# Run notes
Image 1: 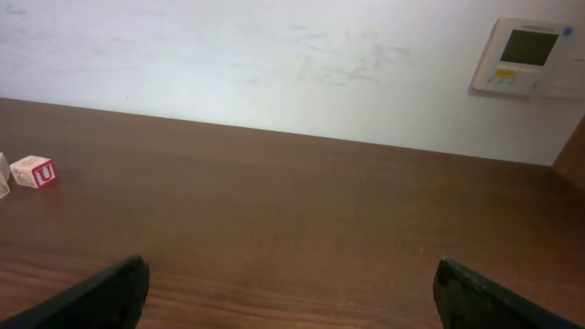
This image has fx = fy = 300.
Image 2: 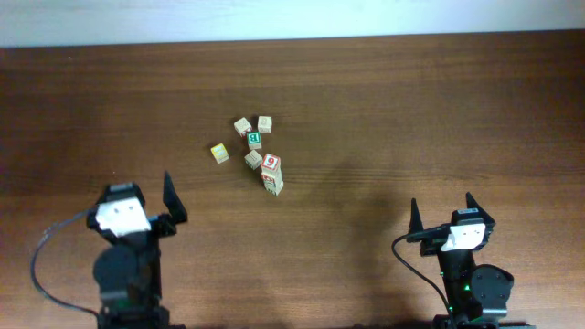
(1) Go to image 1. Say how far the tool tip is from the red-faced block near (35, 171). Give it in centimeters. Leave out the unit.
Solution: 42.4
